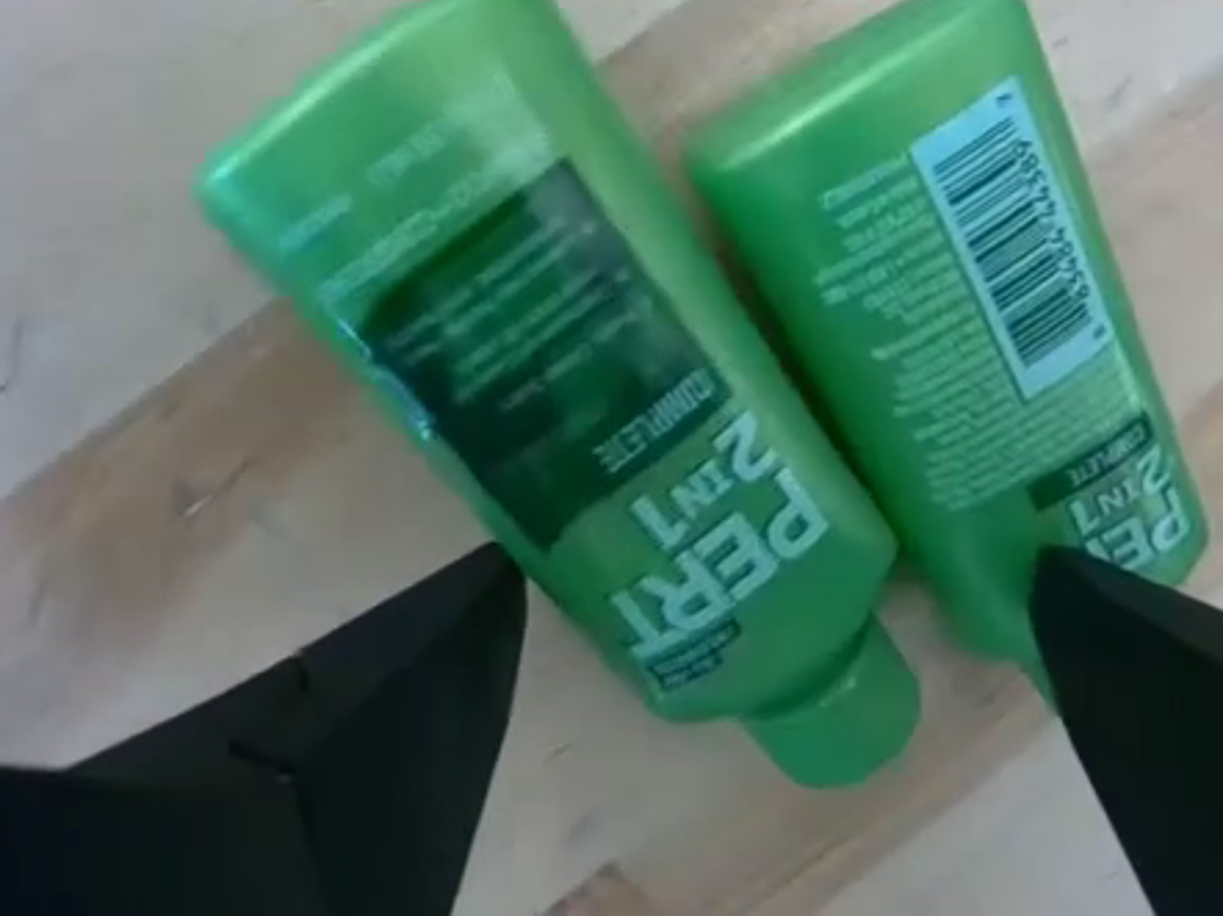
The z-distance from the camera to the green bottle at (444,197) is 7.4 cm.
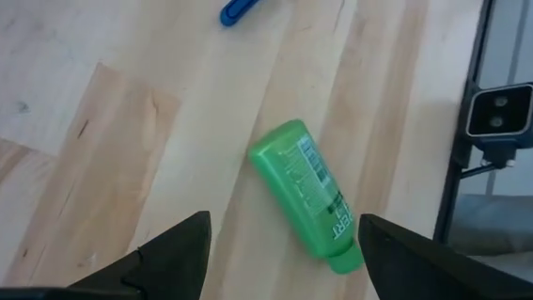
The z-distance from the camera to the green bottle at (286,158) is 16.7 cm.
